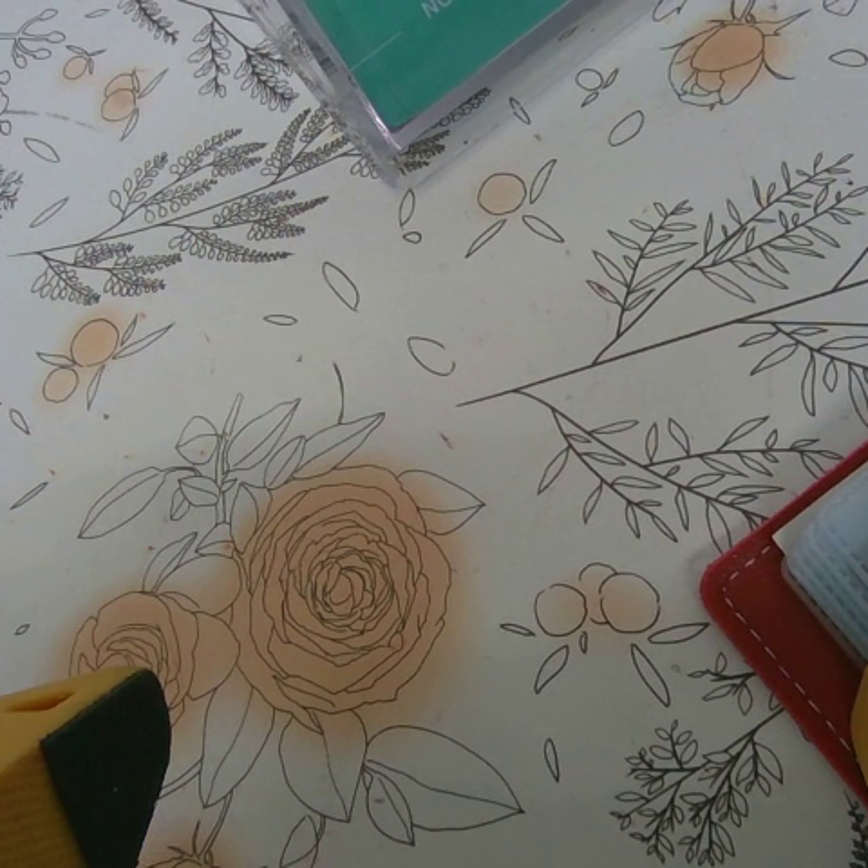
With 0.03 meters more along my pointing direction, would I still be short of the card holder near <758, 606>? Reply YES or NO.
NO.

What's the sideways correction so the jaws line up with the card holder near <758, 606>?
Right 1.4 inches.

